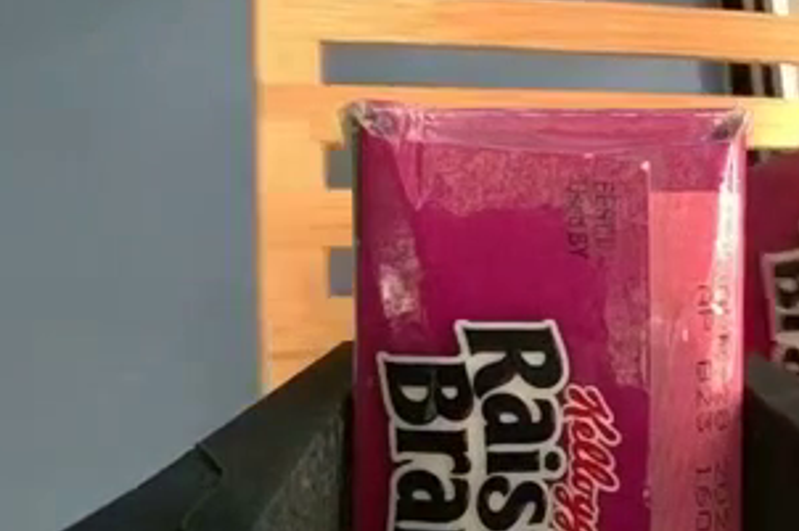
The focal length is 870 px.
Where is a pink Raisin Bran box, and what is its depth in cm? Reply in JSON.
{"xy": [546, 217], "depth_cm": 8.4}
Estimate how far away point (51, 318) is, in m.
0.352
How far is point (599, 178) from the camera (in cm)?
8.5
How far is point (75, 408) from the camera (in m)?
0.351
